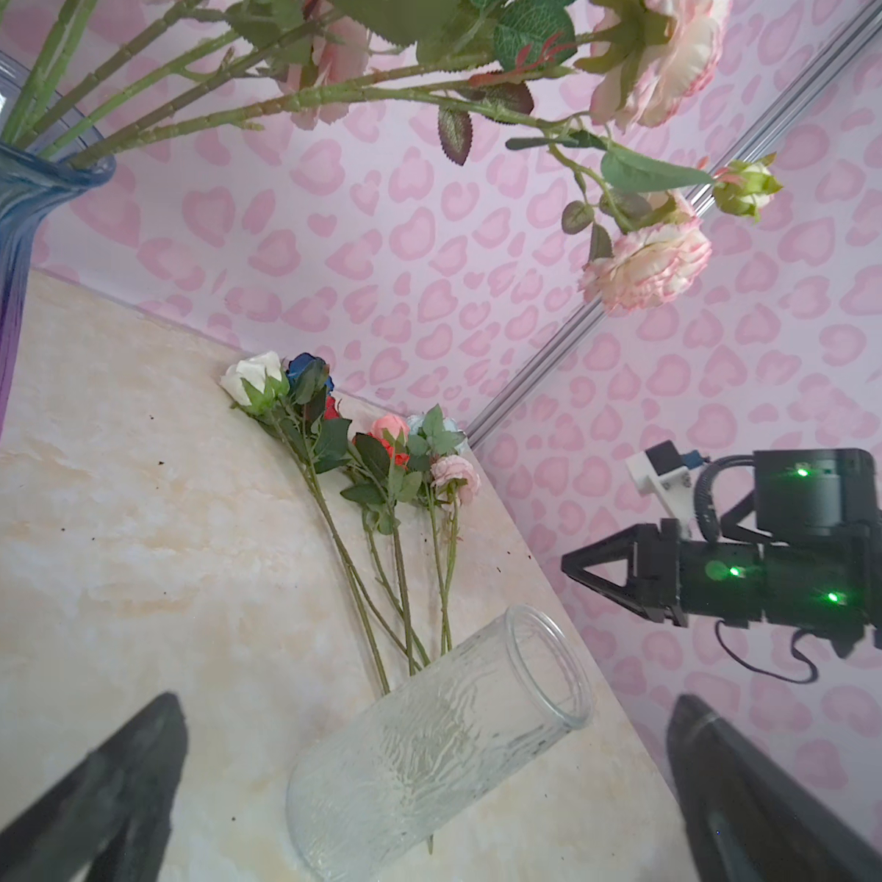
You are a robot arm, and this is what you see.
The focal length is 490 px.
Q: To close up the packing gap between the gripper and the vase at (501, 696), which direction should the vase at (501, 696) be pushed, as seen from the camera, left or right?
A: Left
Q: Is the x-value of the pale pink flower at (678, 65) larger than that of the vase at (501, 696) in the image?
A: Yes
